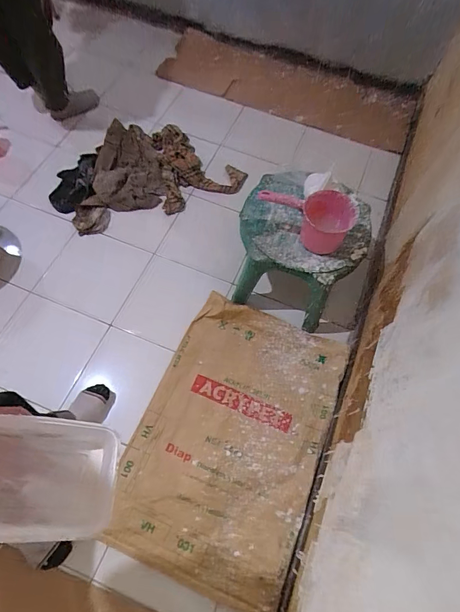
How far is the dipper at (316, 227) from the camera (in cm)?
98.8
